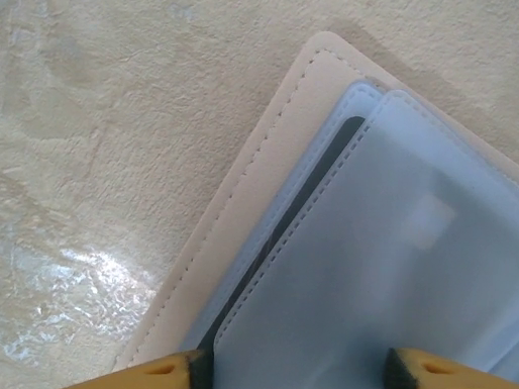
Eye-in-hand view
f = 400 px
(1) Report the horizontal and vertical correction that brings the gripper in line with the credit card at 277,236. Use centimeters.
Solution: Left: 0.5 centimetres / up: 2.8 centimetres
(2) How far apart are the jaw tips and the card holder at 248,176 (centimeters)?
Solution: 4.7 centimetres
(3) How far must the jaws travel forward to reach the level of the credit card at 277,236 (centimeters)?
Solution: 1.4 centimetres
